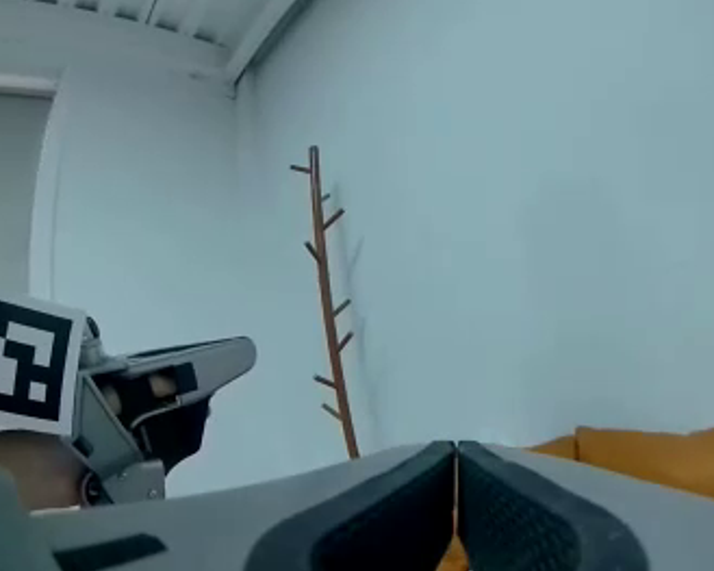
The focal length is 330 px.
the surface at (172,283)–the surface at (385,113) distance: 47 in
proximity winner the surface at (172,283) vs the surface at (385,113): the surface at (385,113)
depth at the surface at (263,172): 65 in
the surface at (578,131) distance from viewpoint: 22 in
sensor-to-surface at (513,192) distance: 28 in
